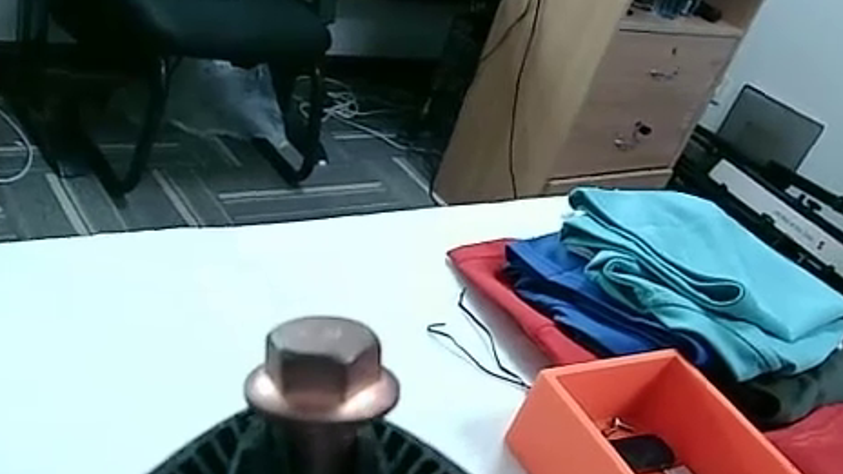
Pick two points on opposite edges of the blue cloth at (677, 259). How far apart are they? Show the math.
Real span ≈ 18.7 cm
Opposite edges: (572, 192), (827, 356)
Span in pixels = √((827 − 572)² + (356 − 192)²) = 303 px
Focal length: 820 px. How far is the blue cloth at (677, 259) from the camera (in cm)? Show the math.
Depth = focal length × real span / span in pixels = 820 × 18.7 / 303 = 50.6 cm
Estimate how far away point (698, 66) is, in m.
2.11
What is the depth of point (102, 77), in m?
2.16
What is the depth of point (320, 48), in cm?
190.6
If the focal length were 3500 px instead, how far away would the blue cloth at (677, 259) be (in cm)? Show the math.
Depth = focal length × real span / span in pixels = 3500 × 18.7 / 303 = 216.0 cm
